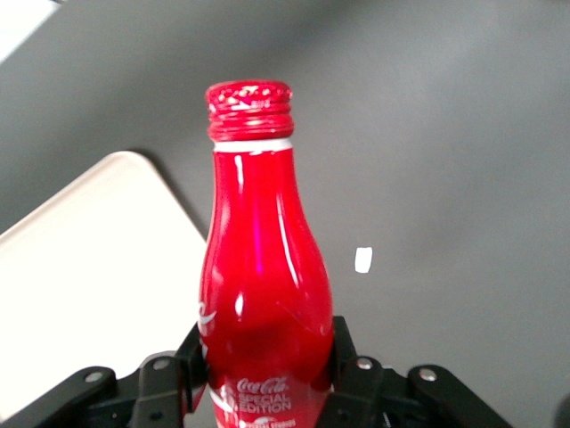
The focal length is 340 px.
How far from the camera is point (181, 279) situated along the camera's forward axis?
417 millimetres

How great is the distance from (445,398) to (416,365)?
1.205 ft

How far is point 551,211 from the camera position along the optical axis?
0.37 metres

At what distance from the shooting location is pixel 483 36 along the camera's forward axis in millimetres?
349

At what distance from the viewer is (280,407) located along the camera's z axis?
0.400 feet

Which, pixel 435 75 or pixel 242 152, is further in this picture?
pixel 435 75

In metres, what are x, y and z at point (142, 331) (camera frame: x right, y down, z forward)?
(-0.185, 0.147, 0.431)

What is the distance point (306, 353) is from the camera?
0.399 feet

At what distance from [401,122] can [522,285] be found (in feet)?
0.77

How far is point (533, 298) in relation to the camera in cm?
39.0

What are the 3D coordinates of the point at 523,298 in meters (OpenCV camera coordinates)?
(0.270, 0.096, 0.391)

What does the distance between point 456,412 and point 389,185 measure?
1.038 ft

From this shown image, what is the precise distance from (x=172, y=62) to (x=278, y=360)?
0.37m

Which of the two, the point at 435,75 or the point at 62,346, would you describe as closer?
the point at 435,75

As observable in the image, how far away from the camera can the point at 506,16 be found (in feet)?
1.13

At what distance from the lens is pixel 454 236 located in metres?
0.39

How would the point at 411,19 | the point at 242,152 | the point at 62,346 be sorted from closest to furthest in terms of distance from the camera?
the point at 242,152 → the point at 411,19 → the point at 62,346

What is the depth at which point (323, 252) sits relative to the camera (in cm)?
39.7

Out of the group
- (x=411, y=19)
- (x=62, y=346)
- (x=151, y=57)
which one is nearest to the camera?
(x=411, y=19)

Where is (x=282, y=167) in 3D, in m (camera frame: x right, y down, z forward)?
(-0.002, -0.016, 0.116)

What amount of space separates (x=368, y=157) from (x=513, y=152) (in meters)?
0.15

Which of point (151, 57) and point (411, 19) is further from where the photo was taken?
point (151, 57)

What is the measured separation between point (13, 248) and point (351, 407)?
0.50 meters
